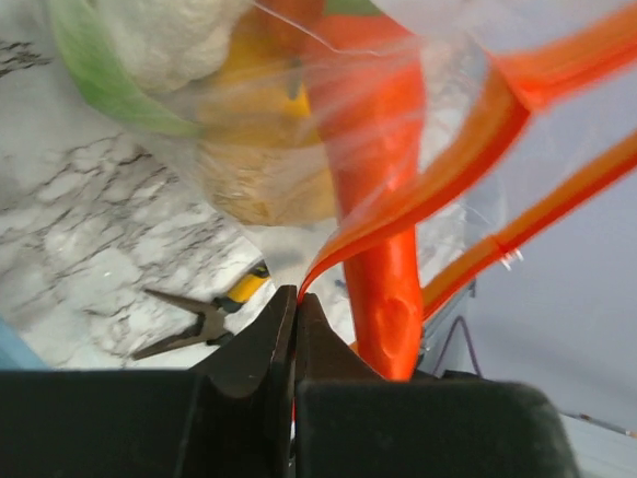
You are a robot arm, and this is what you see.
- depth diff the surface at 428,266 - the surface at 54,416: 60.5 cm
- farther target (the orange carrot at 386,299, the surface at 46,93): the surface at 46,93
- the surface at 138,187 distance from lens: 25.5 cm
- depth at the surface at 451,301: 73.7 cm
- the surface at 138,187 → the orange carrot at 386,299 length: 17.5 cm
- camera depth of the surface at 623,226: 61.1 cm
